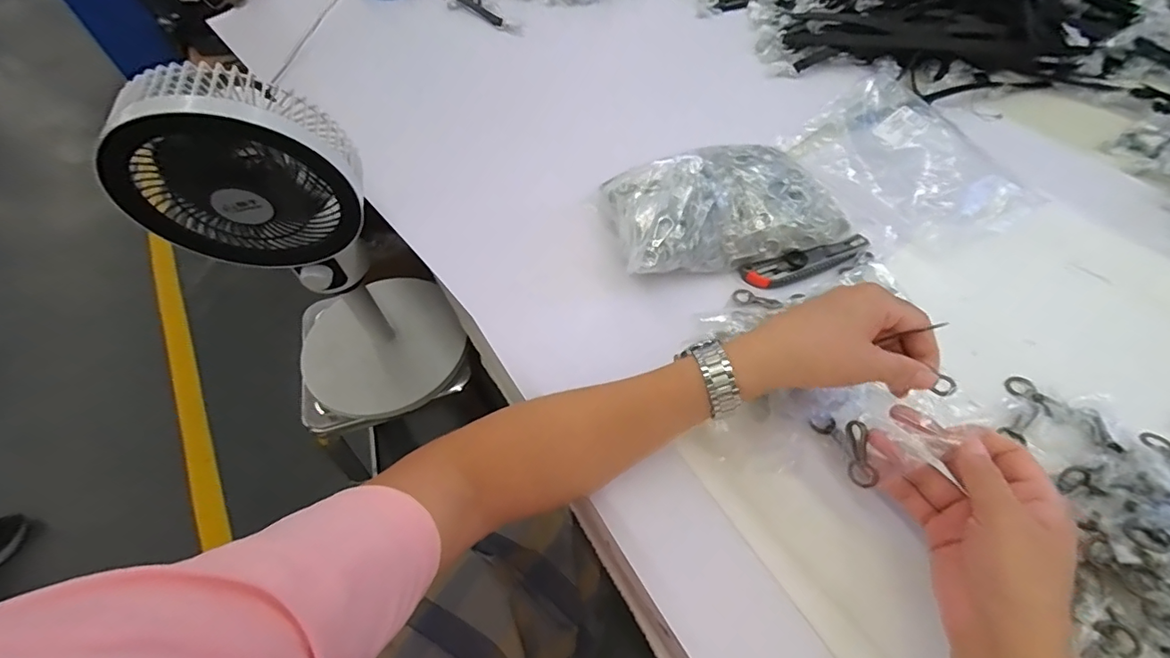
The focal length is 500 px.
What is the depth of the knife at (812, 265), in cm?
54.4
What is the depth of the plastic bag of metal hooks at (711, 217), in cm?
55.0
